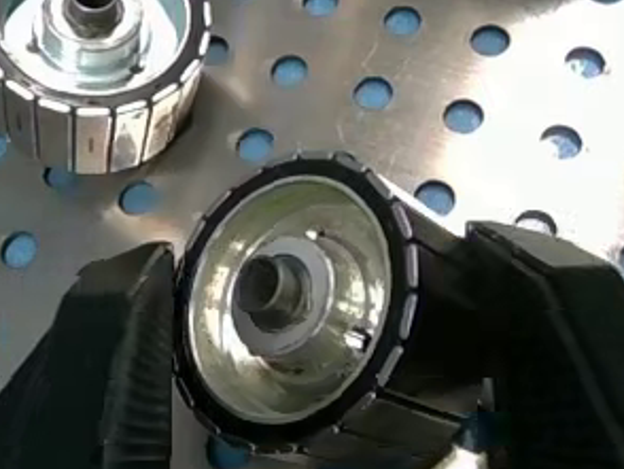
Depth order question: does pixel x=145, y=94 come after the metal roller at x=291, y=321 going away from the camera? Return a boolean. True
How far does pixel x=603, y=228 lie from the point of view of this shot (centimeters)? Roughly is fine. 12
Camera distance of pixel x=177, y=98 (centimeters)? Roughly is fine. 13
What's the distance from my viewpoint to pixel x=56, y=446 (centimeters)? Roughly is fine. 7
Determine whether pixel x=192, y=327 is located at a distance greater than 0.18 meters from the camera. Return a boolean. False
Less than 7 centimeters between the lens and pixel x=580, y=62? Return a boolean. False
